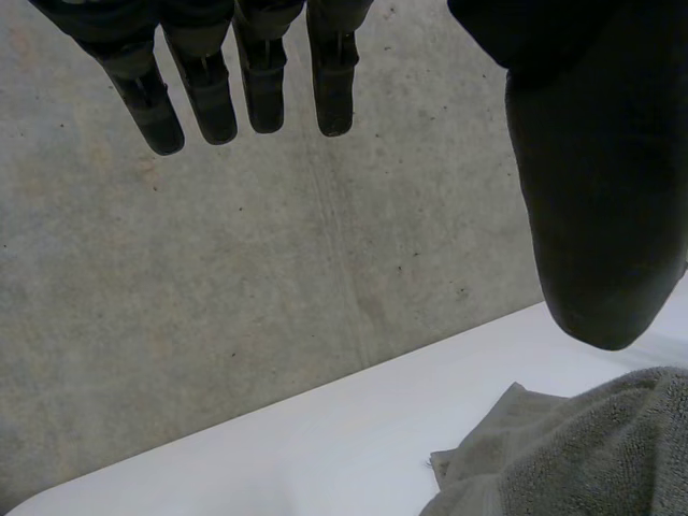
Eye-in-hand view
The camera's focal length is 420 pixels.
Is the spot at x=244, y=256 in excess of 0.9 meters from the lens? Return a boolean.
Answer: false
If you measured straight from the spot at x=244, y=256 to the spot at x=206, y=217 with a ruler, what would you get?
Answer: Close to 0.081 meters.
Need the camera-distance difference: the spot at x=321, y=359 minus the spot at x=17, y=90.
Answer: by 0.171 meters
The spot at x=92, y=190 from the spot at x=198, y=345, distance?
Answer: The distance is about 0.268 meters.
Let me know the depth of the spot at x=206, y=217.
Answer: The spot at x=206, y=217 sits about 0.634 meters away.
